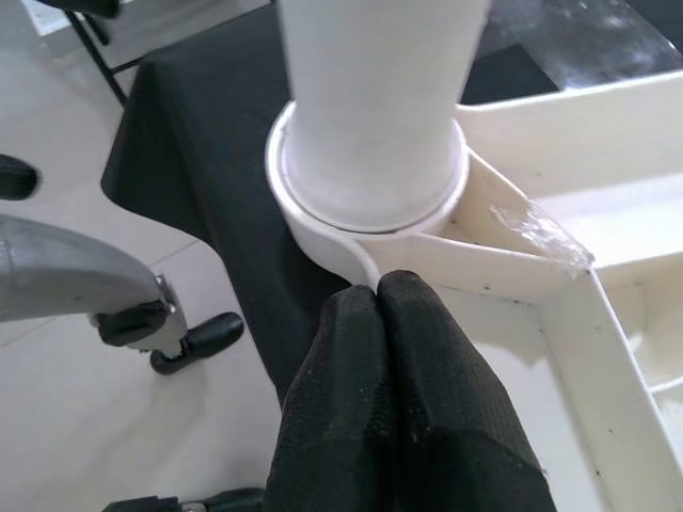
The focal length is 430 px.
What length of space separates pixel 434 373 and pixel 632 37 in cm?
24.2

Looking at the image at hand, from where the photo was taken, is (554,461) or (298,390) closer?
(298,390)

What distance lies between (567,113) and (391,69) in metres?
0.11

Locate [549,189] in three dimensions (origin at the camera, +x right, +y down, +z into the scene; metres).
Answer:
(0.091, -0.026, 0.187)

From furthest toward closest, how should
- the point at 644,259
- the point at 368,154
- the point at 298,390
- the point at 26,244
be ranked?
the point at 26,244
the point at 644,259
the point at 368,154
the point at 298,390

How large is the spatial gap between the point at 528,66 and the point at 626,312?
0.402ft

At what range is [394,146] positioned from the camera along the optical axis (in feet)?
0.36

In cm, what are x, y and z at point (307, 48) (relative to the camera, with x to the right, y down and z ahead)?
(-0.7, -4.3, 9.3)

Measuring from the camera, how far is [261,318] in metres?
0.16

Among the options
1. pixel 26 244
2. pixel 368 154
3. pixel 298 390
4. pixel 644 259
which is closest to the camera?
pixel 298 390

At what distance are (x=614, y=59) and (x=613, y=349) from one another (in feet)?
0.50

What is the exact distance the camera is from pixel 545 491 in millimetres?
57

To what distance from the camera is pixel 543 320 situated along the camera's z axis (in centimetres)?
17.2

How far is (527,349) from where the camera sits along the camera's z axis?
0.17 meters

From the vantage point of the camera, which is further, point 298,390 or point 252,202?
point 252,202

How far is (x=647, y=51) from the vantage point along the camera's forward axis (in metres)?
0.21

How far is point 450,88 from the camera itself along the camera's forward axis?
10.3 centimetres

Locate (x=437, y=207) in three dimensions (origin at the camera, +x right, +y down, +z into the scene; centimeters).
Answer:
(3.1, -1.3, 13.6)

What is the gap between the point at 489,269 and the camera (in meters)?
0.15

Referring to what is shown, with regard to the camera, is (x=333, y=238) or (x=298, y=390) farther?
(x=333, y=238)

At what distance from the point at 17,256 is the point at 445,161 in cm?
39.9

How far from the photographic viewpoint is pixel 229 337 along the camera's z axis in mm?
859
